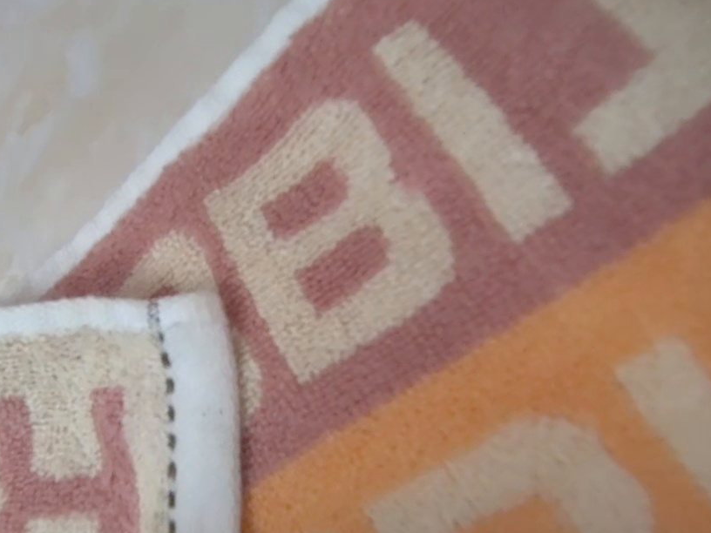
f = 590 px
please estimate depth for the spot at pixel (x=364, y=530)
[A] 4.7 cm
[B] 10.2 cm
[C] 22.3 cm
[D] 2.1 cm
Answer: [B] 10.2 cm
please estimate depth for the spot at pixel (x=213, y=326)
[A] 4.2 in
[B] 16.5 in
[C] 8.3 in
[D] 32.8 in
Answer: [A] 4.2 in
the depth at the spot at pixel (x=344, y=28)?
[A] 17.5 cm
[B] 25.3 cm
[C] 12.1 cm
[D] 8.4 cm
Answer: [C] 12.1 cm
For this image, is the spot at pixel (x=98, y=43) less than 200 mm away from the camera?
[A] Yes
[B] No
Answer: [A] Yes
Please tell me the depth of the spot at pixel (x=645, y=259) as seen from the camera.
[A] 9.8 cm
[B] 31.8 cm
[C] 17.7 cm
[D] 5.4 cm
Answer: [A] 9.8 cm
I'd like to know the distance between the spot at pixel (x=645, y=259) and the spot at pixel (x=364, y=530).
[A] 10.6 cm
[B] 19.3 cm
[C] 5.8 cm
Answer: [C] 5.8 cm
